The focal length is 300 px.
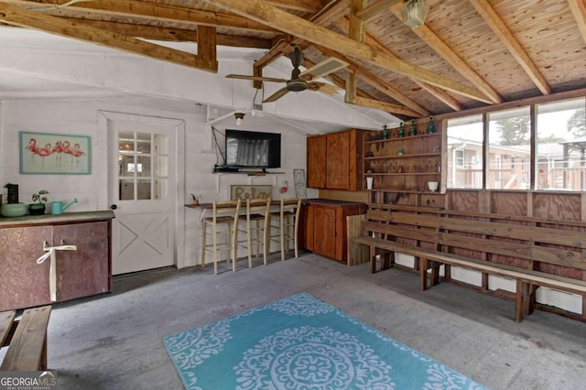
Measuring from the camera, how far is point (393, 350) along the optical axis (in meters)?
2.41

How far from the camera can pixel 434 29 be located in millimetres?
2822

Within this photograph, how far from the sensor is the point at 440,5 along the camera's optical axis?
2.53m

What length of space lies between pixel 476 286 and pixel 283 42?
381 cm

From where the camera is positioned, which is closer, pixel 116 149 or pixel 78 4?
pixel 78 4

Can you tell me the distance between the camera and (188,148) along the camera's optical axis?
4.64 m

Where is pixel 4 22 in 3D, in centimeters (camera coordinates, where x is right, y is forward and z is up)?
(-201, 208, 120)

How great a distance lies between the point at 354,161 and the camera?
5191mm

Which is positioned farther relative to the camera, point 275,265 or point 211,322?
point 275,265

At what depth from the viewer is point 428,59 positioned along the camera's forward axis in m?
3.31

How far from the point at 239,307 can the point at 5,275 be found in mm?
2263

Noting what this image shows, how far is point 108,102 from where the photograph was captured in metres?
3.93

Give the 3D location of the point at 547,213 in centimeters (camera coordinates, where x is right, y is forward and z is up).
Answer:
(287, 338, -21)

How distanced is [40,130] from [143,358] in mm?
2975

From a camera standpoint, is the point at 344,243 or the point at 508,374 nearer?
the point at 508,374

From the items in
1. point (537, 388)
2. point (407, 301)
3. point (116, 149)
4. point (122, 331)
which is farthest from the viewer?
point (116, 149)

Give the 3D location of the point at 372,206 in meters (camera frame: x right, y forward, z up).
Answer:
(1.34, 5.05, -0.19)

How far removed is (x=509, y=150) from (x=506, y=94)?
675mm

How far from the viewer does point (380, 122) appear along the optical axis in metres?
5.01

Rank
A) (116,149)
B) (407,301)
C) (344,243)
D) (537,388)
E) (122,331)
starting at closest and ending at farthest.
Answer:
1. (537,388)
2. (122,331)
3. (407,301)
4. (116,149)
5. (344,243)

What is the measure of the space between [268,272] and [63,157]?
3025 millimetres

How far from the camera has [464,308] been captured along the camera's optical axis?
3.26 metres

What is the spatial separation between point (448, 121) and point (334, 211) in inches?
84.3
